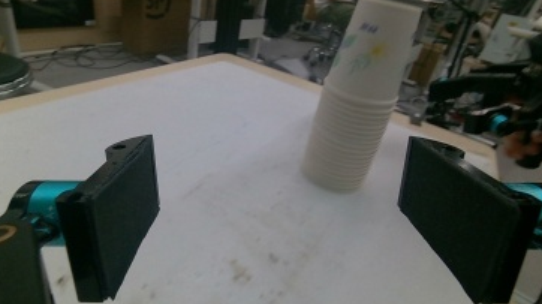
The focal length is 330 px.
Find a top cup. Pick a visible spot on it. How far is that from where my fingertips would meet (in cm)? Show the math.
Where the fingertips would meet: at (277, 172), depth: about 11.4 cm
Top cup: at (366, 74), depth: about 28.2 cm
Ahead = object depth - fingertip depth = 28.2 - 11.4 = 16.8 cm
Right of the fingertips: about 9.1 cm
Down from the fingertips: about -7.4 cm
Straight-line distance = sqrt(ahead^2 + right^2 + down^2) = sqrt(16.8^2 + 9.1^2 + (-7.4)^2) = 20.5 cm
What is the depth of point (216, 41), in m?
1.476
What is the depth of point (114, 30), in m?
2.652
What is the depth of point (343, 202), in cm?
32.8
